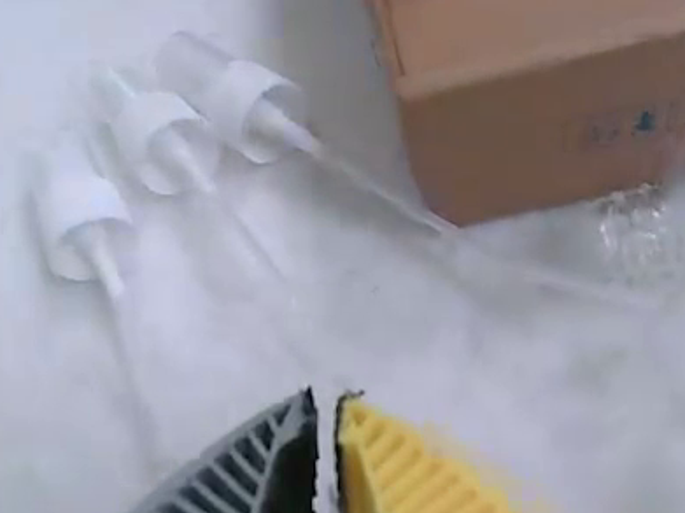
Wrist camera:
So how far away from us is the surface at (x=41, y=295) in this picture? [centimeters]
Roughly 21.3 cm.
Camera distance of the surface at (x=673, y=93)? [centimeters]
About 16.3 cm from the camera.
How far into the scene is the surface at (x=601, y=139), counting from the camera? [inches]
Roughly 6.8 in.
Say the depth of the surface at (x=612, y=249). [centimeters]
It's about 18.1 cm away.
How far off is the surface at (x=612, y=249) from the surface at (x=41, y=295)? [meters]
About 0.146 m, straight-line.
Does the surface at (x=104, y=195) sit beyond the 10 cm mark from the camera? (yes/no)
yes
